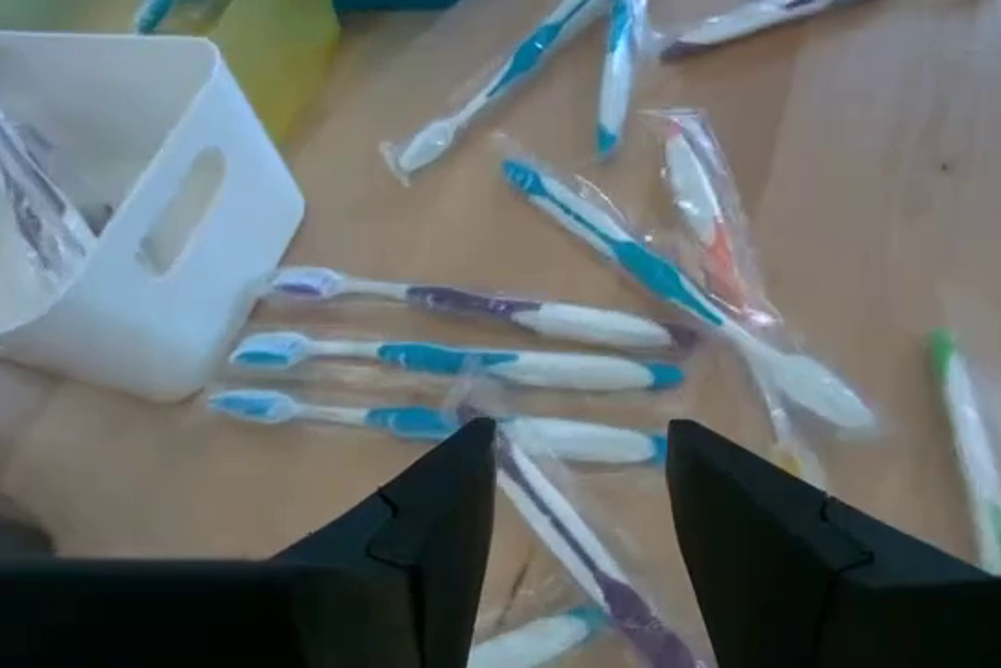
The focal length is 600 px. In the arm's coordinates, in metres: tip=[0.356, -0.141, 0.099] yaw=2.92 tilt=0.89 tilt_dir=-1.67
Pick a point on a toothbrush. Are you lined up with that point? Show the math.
Toothbrush: pixel (562, 321)
Where the gripper would land, going straight down: (601, 546)
Offset right in the image ~ -0.010 m
Offset up in the image ~ 0.085 m
Image right, in the arm's axes = (cos(yaw), sin(yaw)) = (cos(2.92), sin(2.92)) = (-0.976, 0.220)
Image up, in the arm's axes = (-sin(yaw), cos(yaw)) = (-0.220, -0.976)
Move = offset right * image right + offset up * image up = -0.010 * (-0.976, 0.220) + 0.085 * (-0.220, -0.976) = (-0.009, -0.085) m
Goal = tip + move = (0.356, -0.141) + (-0.009, -0.085) = (0.347, -0.226) m
Length of the move = sqrt((-0.009)**2 + (-0.085)**2) = 0.085 m
Lined up (within 0.02 m)? 0.085 >= 0.02, so no
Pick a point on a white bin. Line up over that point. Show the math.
White bin: pixel (134, 101)
Where the gripper would land, going straight down: (601, 546)
Offset right in the image ~ -0.205 m
Offset up in the image ~ 0.203 m
Image right, in the arm's axes = (cos(yaw), sin(yaw)) = (cos(2.92), sin(2.92)) = (-0.976, 0.220)
Image up, in the arm's axes = (-sin(yaw), cos(yaw)) = (-0.220, -0.976)
Move = offset right * image right + offset up * image up = -0.205 * (-0.976, 0.220) + 0.203 * (-0.220, -0.976) = (0.155, -0.243) m
Goal = tip + move = (0.356, -0.141) + (0.155, -0.243) = (0.511, -0.384) m
Length of the move = sqrt(0.155**2 + (-0.243)**2) = 0.288 m
Lined up before the move (within 0.02 m)? 0.288 >= 0.02, so no
